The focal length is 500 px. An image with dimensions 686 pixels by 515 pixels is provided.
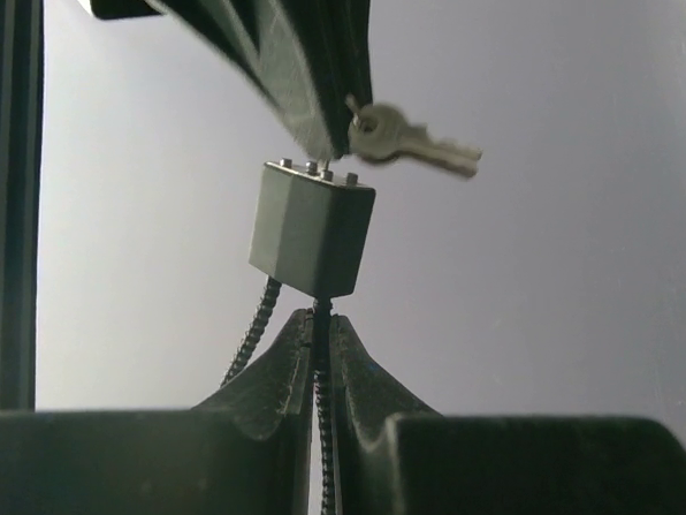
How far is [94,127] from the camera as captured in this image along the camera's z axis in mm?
777

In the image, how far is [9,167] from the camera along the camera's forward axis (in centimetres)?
198.1

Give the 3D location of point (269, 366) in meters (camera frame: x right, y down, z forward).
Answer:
(-0.014, 0.021, 0.096)

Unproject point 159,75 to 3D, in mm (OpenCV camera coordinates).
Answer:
(-290, -286, 775)

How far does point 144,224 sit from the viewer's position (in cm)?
73.9

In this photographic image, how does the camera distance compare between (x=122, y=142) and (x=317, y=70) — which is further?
(x=122, y=142)

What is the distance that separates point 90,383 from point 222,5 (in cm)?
71.2

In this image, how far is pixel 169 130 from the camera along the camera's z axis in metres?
0.757

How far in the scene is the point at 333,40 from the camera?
12.1cm

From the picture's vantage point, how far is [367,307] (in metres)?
0.674

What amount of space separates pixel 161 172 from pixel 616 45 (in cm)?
66.8

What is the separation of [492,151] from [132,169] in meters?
0.531

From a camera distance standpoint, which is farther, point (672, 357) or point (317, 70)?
point (672, 357)

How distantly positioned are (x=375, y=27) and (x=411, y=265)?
361mm

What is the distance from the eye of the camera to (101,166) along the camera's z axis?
2.507 feet

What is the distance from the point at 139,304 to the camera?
0.719m

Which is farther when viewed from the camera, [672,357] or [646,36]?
[646,36]

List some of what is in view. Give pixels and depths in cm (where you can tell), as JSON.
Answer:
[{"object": "black braided cable", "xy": [251, 331]}, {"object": "silver key", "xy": [414, 149], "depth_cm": 12.4}]
